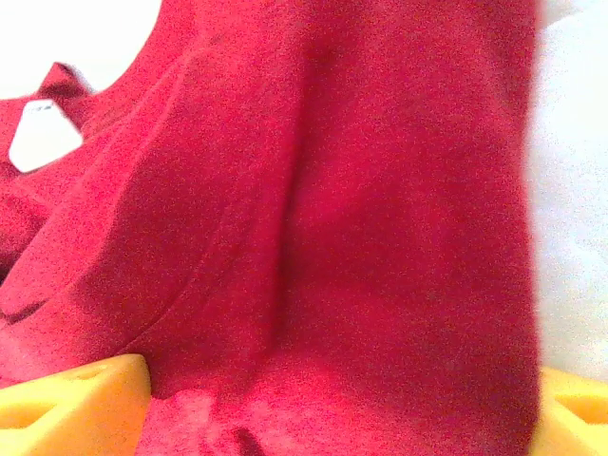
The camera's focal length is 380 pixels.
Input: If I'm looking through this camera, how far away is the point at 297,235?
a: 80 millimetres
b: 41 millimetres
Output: a
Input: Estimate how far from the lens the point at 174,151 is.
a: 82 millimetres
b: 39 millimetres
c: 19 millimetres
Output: a
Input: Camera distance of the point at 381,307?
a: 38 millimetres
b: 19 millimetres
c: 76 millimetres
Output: c
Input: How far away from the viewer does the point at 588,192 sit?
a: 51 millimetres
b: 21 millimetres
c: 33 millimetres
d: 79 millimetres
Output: d
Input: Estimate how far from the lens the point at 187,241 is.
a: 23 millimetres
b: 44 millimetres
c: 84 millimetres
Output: c
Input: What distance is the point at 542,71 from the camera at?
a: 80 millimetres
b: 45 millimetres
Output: a
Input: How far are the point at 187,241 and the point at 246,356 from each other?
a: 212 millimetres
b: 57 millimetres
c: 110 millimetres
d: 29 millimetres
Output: d
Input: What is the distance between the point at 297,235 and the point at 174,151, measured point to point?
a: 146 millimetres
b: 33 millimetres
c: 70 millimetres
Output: b
